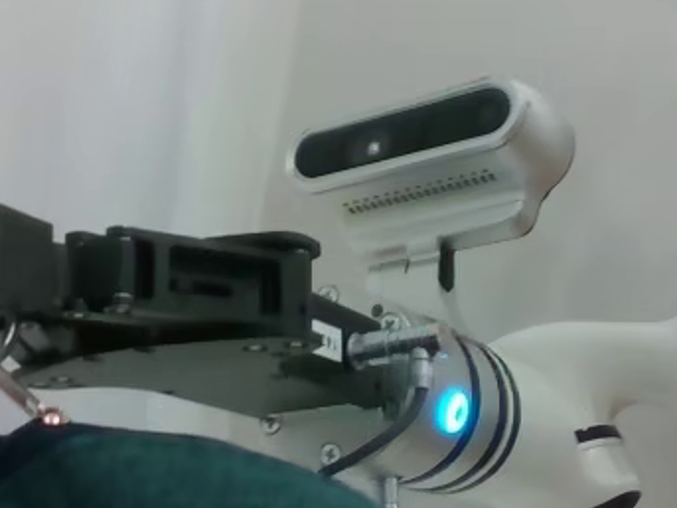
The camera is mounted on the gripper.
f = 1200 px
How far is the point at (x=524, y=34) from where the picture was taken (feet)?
About 4.7 feet.
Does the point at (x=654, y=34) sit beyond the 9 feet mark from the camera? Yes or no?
No.
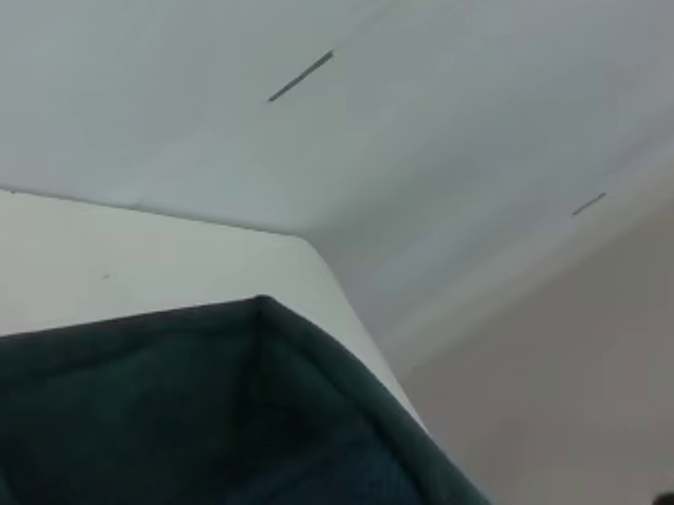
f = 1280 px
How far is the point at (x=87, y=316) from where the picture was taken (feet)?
About 2.0 feet.
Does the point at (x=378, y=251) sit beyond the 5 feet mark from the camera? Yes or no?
No.
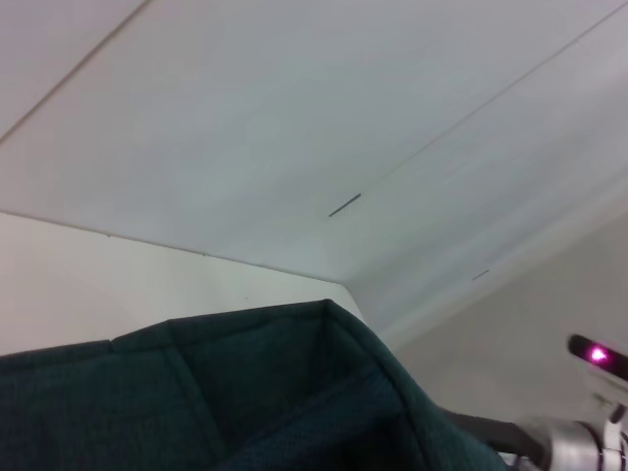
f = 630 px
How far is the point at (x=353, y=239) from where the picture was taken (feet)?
About 2.5 feet.
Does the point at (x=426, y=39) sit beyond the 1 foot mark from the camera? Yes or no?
Yes.
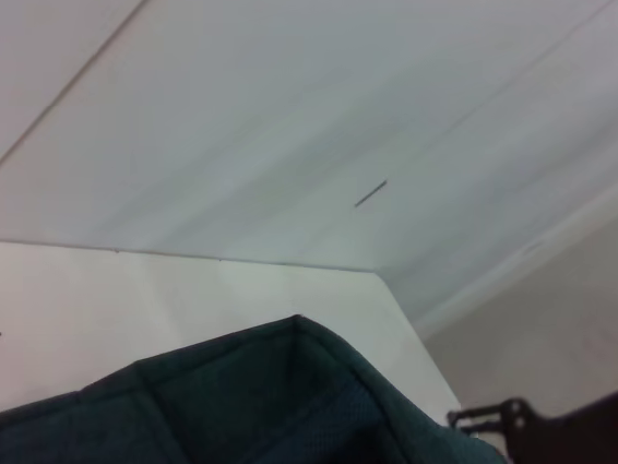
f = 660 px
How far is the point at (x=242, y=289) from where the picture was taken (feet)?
About 2.1 feet.
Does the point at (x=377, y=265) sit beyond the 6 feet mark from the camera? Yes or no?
No.
